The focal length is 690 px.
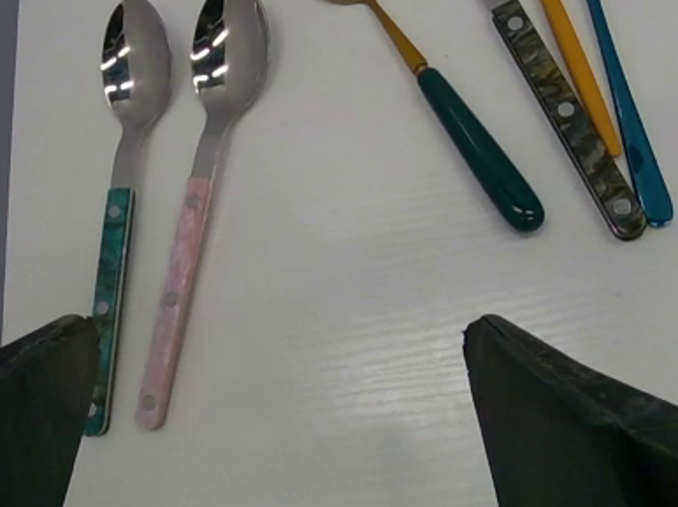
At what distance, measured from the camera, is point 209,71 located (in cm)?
31.7

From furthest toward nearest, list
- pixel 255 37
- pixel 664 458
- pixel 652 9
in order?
pixel 255 37 → pixel 652 9 → pixel 664 458

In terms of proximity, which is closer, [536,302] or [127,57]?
[536,302]

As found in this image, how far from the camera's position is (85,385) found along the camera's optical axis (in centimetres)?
14.2

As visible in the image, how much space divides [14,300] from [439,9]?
9.88 inches

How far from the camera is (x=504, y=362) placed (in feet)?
0.404

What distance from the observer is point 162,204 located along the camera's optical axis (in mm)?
329

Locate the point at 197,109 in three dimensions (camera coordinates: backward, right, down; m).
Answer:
(-0.337, -0.070, -0.071)

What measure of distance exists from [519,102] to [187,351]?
0.181 meters

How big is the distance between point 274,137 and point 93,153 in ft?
0.327

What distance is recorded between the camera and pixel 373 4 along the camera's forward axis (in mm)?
325

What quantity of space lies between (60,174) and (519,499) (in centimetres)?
30.4

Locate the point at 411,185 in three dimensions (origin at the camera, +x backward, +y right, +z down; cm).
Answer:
(-29.8, 3.1, -3.0)

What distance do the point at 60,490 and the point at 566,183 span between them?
0.731 ft

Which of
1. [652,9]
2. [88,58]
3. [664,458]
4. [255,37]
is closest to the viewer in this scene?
[664,458]

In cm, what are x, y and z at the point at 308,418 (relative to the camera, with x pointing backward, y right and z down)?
(-28.4, -1.3, 6.8)

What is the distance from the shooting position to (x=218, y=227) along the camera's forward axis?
1.043 feet

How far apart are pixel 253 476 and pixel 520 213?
152 mm

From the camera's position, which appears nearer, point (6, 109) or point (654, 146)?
point (654, 146)

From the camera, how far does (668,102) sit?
278mm

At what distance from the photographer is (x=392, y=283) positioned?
0.289 meters

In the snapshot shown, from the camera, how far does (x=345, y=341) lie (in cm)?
28.8

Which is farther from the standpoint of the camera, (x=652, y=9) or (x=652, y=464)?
(x=652, y=9)
